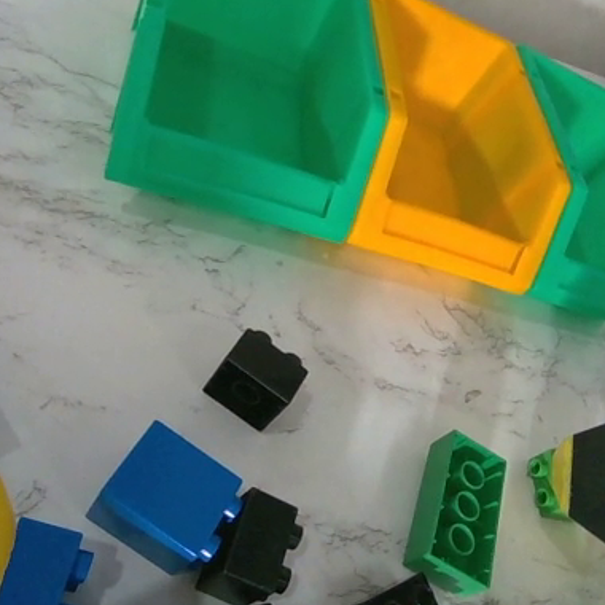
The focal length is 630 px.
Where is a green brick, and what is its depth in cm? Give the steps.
Pixel: (451, 545)
Opposite edges: (442, 587), (477, 444)
Apparent size = sqrt((477 - 442)^2 + (587 - 444)^2) = 147 px
Real size ≈ 6.5 cm
Distance from the camera = focal length * real size / apparent size = 630 * 6.5 / 147 = 27.9 cm
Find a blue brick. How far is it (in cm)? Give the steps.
Pixel: (167, 497)
Opposite edges: (120, 467), (218, 536)
Apparent size = sqrt((218 - 120)^2 + (536 - 467)^2) = 120 px
Real size ≈ 4.0 cm
Distance from the camera = focal length * real size / apparent size = 630 * 4.0 / 120 = 21.0 cm
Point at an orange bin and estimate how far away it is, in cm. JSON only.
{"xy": [468, 185], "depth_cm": 42.4}
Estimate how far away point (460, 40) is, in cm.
41.0
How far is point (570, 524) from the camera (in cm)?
32.5
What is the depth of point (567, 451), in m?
0.280
